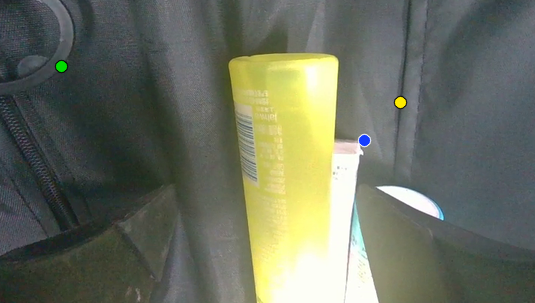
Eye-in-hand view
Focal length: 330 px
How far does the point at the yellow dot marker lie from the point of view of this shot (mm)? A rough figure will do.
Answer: 170 millimetres
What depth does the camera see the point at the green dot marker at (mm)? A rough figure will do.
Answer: 103 millimetres
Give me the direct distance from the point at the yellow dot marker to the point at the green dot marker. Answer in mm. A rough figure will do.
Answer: 151 millimetres
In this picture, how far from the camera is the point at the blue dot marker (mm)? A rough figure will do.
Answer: 175 millimetres
